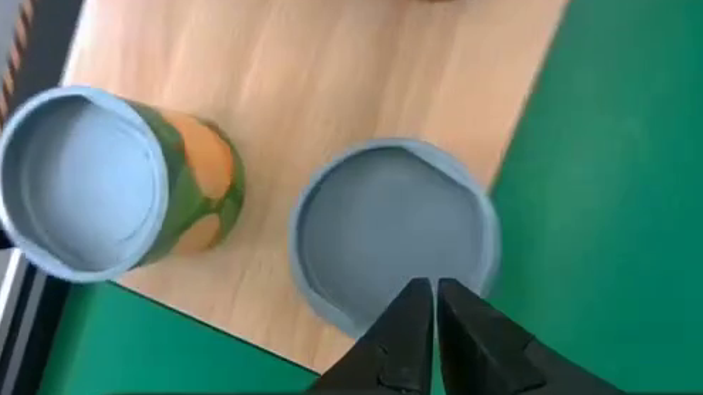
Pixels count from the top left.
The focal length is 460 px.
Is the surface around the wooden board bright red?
No, it's green.
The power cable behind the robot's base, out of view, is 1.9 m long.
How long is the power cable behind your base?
1.9 m
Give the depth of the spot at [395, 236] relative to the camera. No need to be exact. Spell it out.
fifteen centimetres
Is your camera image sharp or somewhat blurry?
Somewhat blurry
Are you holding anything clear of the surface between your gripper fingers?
No, nothing is visibly held between my fingers, though their tips overlap the edge of a round grey object in the view.
